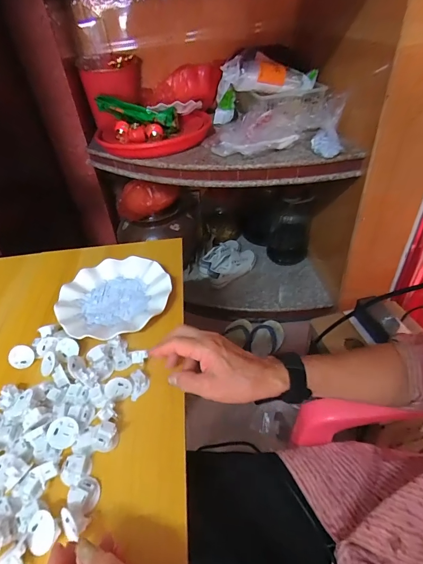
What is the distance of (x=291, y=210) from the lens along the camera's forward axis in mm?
1382

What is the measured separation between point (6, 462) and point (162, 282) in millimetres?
315

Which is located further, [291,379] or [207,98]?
[207,98]

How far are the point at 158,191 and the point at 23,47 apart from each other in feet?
2.034

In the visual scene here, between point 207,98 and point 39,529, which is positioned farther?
point 207,98

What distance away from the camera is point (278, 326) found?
3.897 feet

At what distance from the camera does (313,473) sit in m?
0.449

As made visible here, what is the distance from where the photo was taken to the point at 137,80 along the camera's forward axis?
1.102 metres

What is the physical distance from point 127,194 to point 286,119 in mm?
556

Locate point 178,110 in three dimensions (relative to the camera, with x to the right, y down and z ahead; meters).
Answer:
(-0.104, -0.526, 1.003)

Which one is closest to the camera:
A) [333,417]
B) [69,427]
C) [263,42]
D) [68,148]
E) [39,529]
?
[39,529]

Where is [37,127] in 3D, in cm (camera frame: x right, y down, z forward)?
(-71.5, -63.5, 132.1)

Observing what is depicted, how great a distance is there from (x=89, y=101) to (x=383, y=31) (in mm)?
910

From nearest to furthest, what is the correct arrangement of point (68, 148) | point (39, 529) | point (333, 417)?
point (39, 529), point (333, 417), point (68, 148)

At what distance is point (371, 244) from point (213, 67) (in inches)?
29.42

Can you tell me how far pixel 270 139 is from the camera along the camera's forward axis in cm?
85.2

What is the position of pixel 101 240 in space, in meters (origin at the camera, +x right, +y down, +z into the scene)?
(-0.445, -0.171, 1.323)

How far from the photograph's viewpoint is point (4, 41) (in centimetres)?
98.9

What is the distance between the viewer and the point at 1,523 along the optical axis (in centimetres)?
31.1

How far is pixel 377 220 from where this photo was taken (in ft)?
3.435

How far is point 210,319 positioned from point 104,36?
108.5 centimetres

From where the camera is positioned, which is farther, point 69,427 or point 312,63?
point 312,63

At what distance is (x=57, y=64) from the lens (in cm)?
104.0
